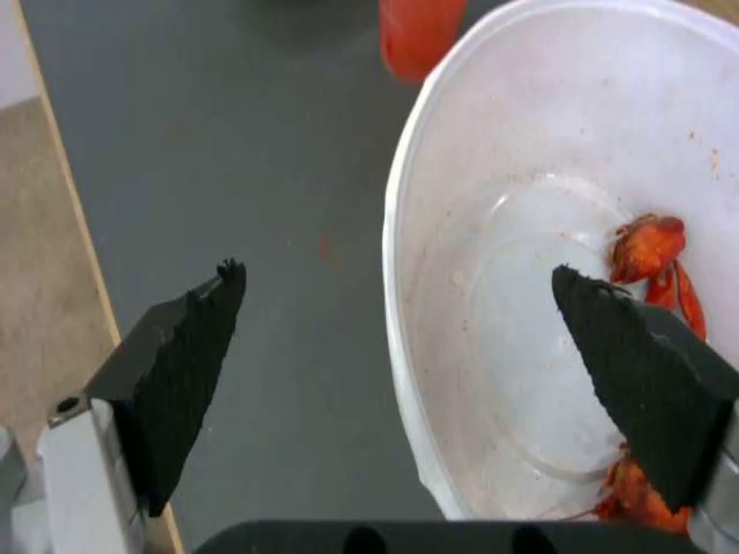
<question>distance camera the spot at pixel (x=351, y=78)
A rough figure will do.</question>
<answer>0.28 m</answer>
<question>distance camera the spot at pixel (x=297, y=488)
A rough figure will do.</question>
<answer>0.20 m</answer>
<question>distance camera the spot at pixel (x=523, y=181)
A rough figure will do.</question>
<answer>0.26 m</answer>
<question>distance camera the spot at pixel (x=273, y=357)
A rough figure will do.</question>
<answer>0.22 m</answer>
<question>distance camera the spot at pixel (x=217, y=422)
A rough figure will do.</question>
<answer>0.21 m</answer>
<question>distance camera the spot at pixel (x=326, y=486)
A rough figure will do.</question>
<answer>0.20 m</answer>
